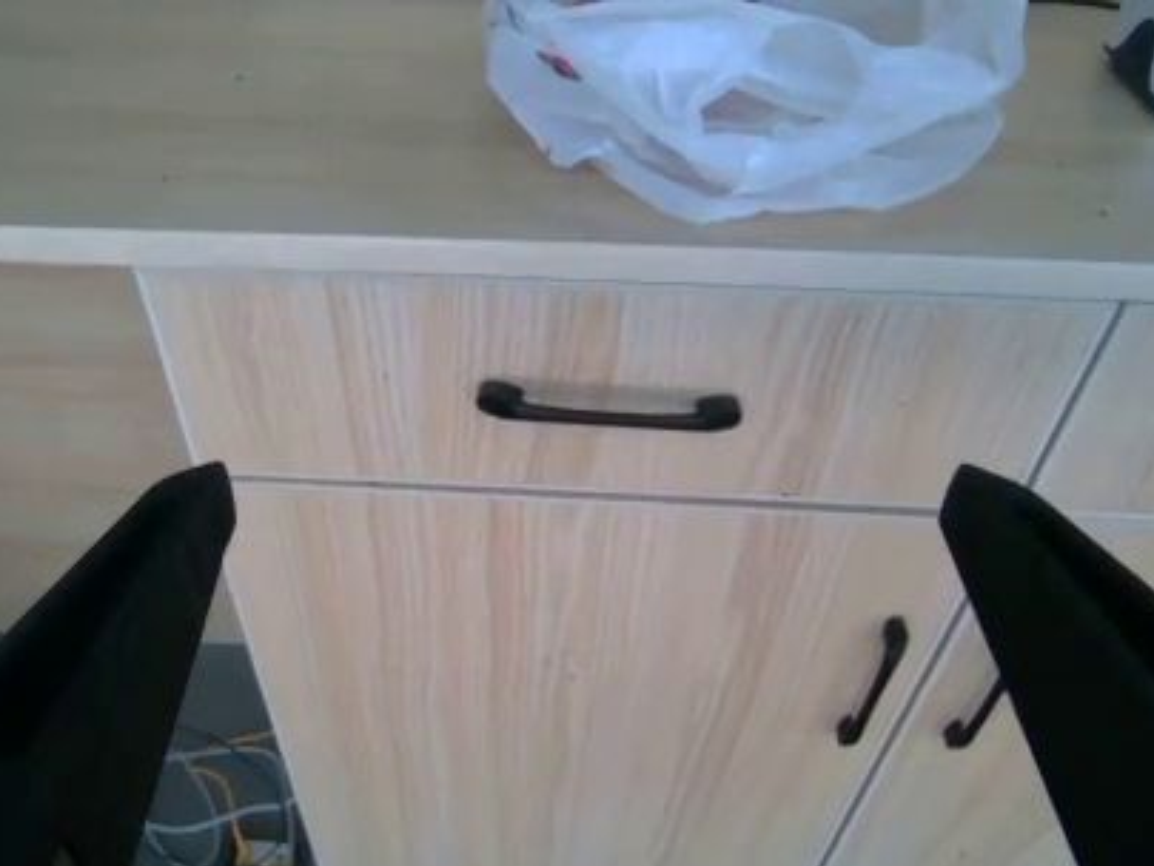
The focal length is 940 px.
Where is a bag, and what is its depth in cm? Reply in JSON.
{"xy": [785, 103], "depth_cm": 38.7}
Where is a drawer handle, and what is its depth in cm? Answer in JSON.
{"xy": [713, 414], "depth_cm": 45.8}
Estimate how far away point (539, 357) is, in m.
0.45
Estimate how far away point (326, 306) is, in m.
0.44
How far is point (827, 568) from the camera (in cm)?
54.5
